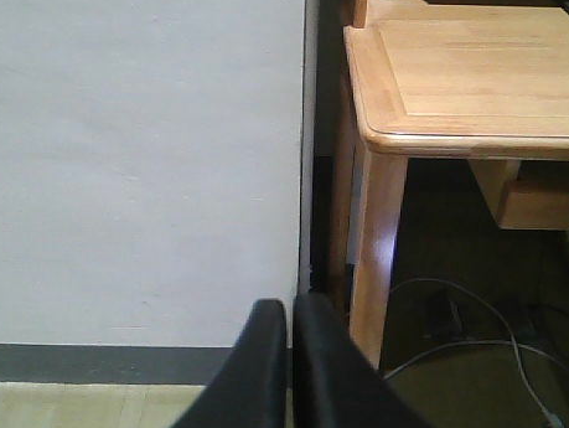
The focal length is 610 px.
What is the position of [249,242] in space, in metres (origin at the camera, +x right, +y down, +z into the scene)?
(-0.060, 0.049, 1.057)

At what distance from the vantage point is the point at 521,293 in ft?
4.97

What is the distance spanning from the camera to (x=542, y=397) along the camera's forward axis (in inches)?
50.19

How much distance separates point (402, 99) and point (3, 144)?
63.3cm

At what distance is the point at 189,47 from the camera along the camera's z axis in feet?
2.79

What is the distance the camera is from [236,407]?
0.264 feet

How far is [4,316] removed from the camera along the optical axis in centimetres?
117.6

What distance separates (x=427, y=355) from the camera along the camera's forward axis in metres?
1.36

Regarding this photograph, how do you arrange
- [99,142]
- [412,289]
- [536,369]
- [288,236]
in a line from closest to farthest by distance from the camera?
[99,142]
[288,236]
[536,369]
[412,289]

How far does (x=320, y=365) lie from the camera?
0.300 ft

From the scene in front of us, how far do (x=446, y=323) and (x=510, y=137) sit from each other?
90.9 centimetres

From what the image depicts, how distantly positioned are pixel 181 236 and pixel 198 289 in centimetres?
12.5

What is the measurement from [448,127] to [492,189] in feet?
0.34

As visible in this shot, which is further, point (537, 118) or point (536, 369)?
point (536, 369)

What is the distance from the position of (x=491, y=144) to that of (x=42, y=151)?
0.68 meters

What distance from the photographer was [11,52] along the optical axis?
86.1 cm

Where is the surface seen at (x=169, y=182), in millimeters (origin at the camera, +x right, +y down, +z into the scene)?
(-185, -50, 987)

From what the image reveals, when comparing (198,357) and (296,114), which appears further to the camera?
(198,357)

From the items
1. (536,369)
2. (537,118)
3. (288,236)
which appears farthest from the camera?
(536,369)

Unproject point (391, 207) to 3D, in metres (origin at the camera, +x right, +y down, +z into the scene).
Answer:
(0.115, -0.007, 0.662)

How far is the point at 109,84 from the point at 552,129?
598 mm

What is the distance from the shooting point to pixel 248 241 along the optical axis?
1.05 m

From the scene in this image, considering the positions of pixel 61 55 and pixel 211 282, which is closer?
pixel 61 55
